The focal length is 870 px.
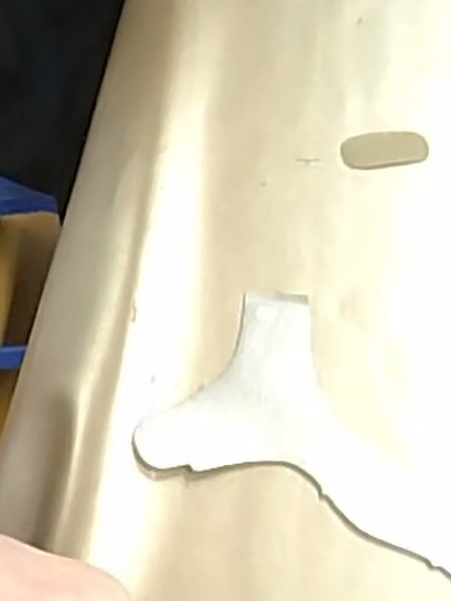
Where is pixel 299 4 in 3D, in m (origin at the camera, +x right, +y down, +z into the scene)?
(0.041, -0.162, 0.472)

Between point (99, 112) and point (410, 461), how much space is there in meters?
0.250

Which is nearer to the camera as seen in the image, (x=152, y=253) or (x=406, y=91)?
(x=152, y=253)

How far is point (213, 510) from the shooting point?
13.08 inches

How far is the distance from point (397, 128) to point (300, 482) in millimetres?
185

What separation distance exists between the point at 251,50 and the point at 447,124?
0.110 m

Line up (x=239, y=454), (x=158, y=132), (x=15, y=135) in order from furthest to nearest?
(x=15, y=135) > (x=158, y=132) > (x=239, y=454)

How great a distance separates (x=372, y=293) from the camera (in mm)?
378

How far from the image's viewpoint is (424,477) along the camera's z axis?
33.7 centimetres

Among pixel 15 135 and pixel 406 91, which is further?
pixel 15 135

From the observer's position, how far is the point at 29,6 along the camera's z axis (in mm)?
660

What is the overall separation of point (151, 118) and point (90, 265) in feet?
0.292

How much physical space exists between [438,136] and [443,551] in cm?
20.1

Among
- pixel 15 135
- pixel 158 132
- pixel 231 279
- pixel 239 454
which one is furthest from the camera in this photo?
pixel 15 135

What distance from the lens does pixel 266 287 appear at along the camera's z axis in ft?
1.249

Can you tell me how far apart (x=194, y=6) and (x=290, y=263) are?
0.181 m

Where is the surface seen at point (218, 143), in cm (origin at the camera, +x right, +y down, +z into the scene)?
(-0.4, -7.7, 42.1)

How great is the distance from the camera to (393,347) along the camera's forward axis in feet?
1.202

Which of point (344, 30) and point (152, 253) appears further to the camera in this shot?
point (344, 30)

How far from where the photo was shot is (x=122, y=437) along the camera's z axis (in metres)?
0.348

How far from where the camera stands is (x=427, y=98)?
430 millimetres

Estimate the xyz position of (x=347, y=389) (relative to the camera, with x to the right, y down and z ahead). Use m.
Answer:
(0.050, 0.037, 0.358)

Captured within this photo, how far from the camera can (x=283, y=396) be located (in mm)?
358
